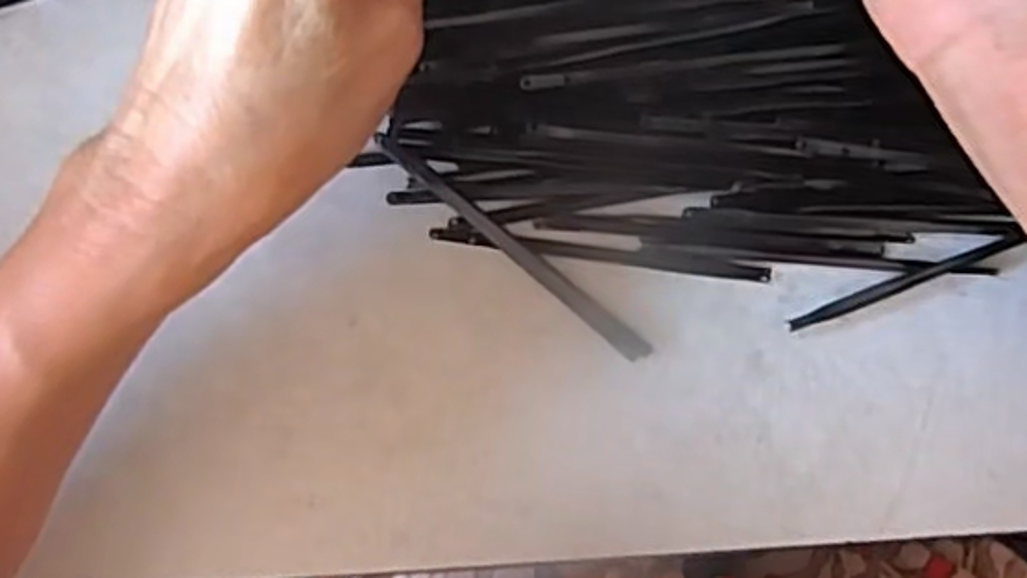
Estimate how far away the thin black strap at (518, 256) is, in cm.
32.2
